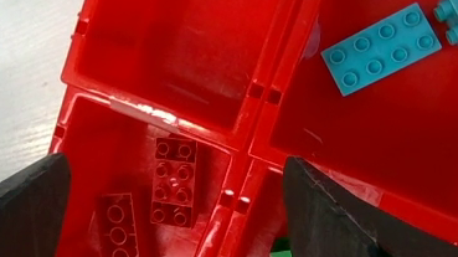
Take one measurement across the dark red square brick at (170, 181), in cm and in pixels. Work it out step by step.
Real span ≈ 3.1 cm
Edge pixels: (152, 180), (194, 183)
Span in the image = √((194 - 152)² + (183 - 180)²) = 42 px
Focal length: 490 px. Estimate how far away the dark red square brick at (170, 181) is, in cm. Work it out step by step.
Depth = focal length · real span / span in the image = 490 · 3.1 / 42 = 36.2 cm
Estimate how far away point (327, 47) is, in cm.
31.3
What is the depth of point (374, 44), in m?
0.30
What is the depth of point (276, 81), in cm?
25.6
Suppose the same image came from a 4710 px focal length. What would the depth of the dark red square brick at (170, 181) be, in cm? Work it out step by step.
Depth = focal length · real span / span in the image = 4710 · 3.1 / 42 = 347.6 cm
